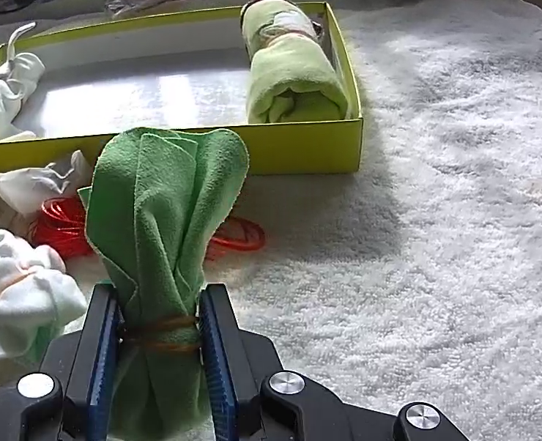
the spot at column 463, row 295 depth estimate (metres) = 0.180
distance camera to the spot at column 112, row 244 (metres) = 0.106
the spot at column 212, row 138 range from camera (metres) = 0.123
